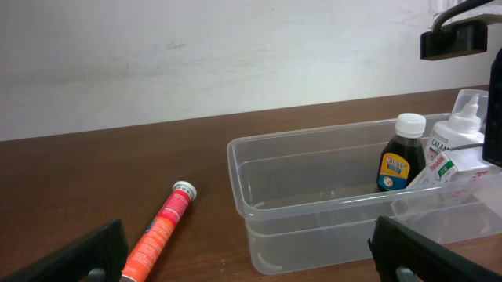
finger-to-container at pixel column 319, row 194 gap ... 29.0 centimetres
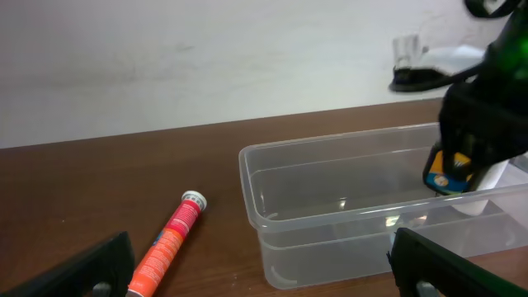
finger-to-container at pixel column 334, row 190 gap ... 28.3 centimetres
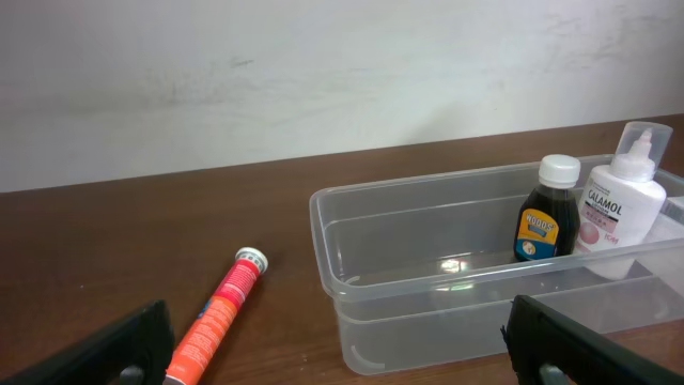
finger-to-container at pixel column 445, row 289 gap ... 14.2 centimetres
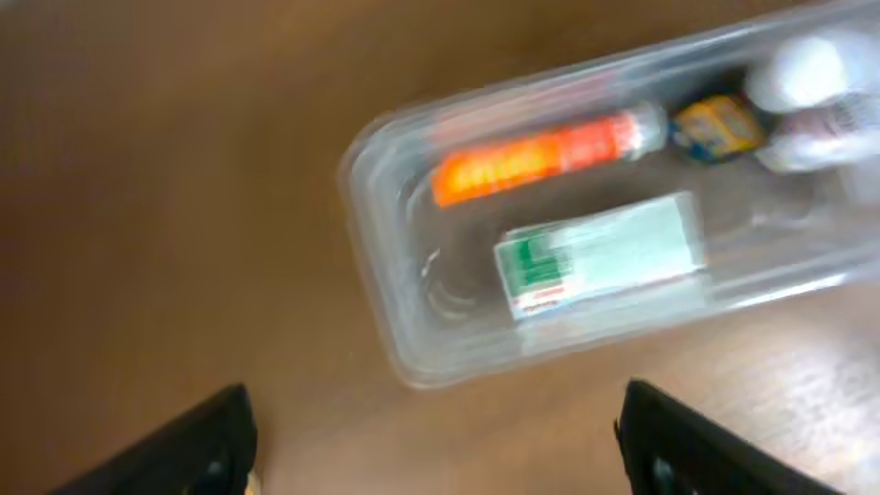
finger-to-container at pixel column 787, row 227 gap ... 32.9 centimetres
